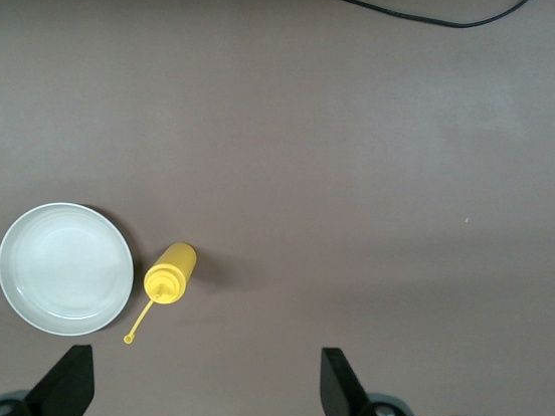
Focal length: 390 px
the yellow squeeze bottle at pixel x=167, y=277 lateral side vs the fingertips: left
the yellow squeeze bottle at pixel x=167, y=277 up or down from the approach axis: down
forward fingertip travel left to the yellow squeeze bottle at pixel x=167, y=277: 265 millimetres
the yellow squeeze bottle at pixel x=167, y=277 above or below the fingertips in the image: above
